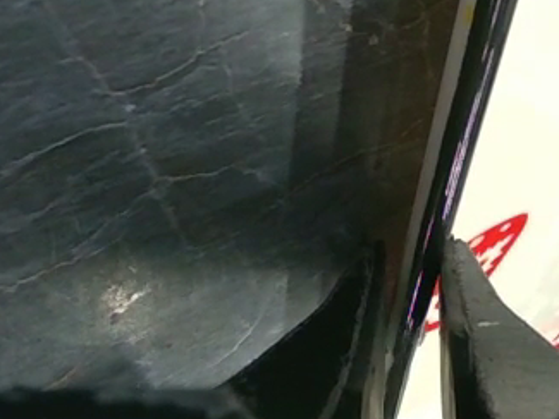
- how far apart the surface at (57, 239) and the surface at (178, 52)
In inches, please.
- 1 inch
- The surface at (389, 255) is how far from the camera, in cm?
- 15 centimetres
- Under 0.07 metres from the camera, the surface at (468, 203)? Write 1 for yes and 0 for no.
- 0
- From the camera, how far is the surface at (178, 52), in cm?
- 9 centimetres
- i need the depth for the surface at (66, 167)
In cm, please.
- 10 centimetres
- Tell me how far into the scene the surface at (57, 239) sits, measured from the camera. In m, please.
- 0.10 metres
